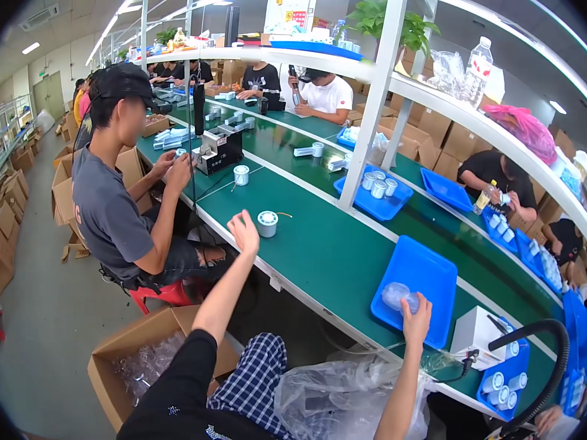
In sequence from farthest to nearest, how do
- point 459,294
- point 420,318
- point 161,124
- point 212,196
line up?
point 161,124
point 212,196
point 459,294
point 420,318

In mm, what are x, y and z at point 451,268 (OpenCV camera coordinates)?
(539, 164, 617)

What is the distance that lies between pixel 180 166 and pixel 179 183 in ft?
0.191

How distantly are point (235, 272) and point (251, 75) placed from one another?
2215 mm

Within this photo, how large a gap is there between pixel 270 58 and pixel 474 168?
1.354 m

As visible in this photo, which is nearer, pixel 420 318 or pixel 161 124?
pixel 420 318

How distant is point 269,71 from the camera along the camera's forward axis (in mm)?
1858

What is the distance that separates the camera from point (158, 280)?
0.734 meters

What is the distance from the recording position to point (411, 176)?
1089 millimetres

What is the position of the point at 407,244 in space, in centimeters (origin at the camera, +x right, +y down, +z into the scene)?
(38.5, 8.0, 68.9)

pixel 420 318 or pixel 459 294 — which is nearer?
pixel 420 318

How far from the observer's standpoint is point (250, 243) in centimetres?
54.1

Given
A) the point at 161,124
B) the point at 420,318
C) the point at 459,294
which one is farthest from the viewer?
the point at 161,124

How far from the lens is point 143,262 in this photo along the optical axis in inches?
22.13

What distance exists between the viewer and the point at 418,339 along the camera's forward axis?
411mm

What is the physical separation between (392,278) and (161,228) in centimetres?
69.3

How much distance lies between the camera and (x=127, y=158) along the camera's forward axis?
773 millimetres

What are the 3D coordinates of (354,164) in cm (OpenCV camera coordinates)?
(19.1, -17.2, 67.1)

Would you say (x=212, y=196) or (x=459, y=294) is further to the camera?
(x=212, y=196)

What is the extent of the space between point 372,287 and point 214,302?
16.42 inches

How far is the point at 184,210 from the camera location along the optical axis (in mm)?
1361

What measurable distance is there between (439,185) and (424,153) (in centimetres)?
40.6

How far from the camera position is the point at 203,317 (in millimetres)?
362
